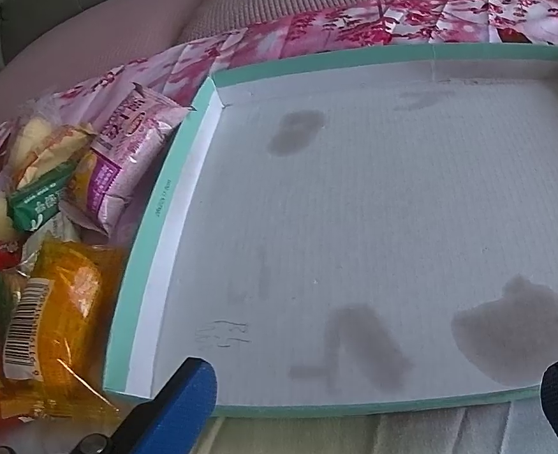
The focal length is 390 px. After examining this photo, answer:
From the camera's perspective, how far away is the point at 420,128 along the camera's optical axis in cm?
22.6

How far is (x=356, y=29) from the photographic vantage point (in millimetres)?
332

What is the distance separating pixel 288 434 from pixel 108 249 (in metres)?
0.154

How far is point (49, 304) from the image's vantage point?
0.544ft

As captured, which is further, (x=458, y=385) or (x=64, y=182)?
(x=64, y=182)

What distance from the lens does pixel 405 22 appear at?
1.084 ft

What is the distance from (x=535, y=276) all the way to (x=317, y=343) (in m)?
0.103

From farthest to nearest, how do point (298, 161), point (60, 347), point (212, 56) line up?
1. point (212, 56)
2. point (298, 161)
3. point (60, 347)

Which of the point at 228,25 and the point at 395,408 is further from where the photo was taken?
the point at 228,25

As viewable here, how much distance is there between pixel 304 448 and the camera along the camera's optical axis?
137mm

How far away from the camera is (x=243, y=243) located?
208 millimetres

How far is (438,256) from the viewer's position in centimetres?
16.9

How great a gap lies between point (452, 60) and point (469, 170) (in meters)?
0.101

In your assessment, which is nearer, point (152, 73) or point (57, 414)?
point (57, 414)

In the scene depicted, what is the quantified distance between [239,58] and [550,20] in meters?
0.321

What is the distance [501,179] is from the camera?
0.185m

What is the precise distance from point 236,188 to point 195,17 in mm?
438

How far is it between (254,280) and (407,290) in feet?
0.241

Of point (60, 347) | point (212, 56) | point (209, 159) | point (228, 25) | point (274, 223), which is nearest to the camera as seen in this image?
point (60, 347)

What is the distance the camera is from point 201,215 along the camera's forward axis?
23.0cm

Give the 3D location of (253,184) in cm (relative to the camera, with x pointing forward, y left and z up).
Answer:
(23.3, 1.6, 2.5)

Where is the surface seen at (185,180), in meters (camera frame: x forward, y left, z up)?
(0.241, 0.060, 0.029)

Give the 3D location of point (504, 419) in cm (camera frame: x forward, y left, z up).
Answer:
(11.8, -8.3, -7.5)
